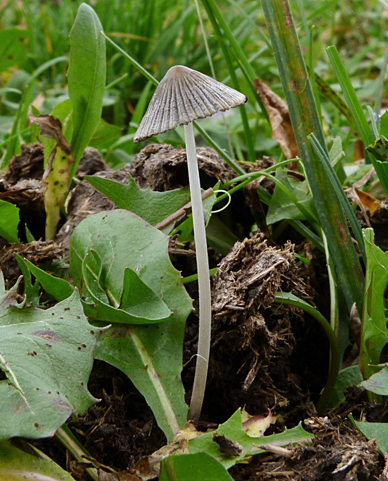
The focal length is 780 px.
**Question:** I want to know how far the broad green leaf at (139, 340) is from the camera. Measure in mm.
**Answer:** 218mm.

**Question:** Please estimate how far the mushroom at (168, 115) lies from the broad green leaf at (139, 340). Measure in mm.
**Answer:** Roughly 65mm.

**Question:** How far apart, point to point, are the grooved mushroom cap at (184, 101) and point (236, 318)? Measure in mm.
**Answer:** About 60mm.

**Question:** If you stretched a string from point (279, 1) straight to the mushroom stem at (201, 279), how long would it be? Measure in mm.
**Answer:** Around 90mm.

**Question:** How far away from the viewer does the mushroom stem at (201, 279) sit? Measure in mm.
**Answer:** 201mm.

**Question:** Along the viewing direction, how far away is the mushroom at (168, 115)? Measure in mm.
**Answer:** About 190mm.

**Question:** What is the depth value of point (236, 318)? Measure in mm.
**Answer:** Approximately 211mm.

